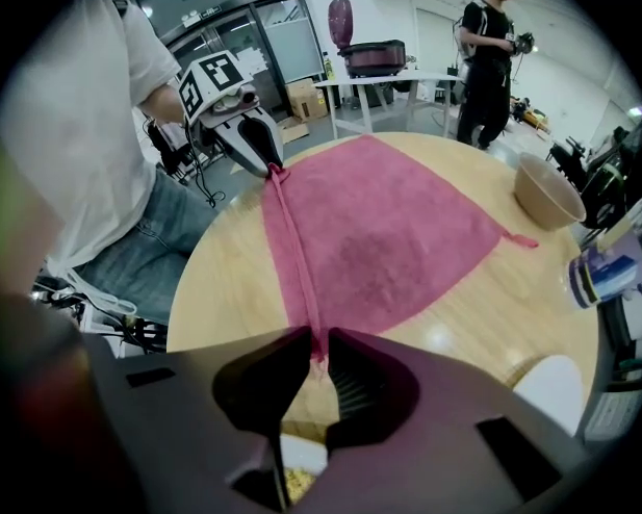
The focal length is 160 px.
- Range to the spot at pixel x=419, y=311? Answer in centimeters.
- Its depth is about 10.6 centimeters.
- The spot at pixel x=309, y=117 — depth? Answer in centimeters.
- The spot at pixel x=309, y=117 sits about 166.9 centimeters away.
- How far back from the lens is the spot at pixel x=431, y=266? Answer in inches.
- 4.6 inches from the camera.
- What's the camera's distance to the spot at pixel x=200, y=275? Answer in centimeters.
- The spot at pixel x=200, y=275 sits about 19.2 centimeters away.
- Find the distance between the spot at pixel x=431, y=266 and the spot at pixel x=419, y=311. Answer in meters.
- Approximately 0.040 meters.
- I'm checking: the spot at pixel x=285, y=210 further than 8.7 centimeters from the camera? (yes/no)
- Yes
